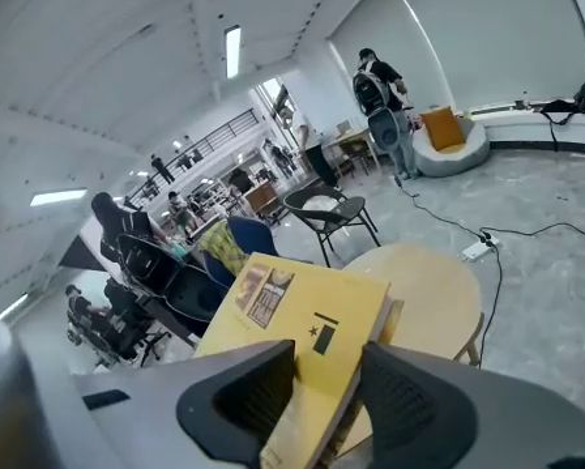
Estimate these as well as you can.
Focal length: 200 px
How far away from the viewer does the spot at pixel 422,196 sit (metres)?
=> 1.61 metres
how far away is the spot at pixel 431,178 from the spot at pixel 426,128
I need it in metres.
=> 0.60 metres
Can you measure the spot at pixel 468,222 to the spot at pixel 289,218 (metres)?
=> 2.91 metres
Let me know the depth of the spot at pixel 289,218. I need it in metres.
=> 3.66 metres
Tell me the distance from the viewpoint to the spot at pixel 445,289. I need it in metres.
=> 0.40 metres
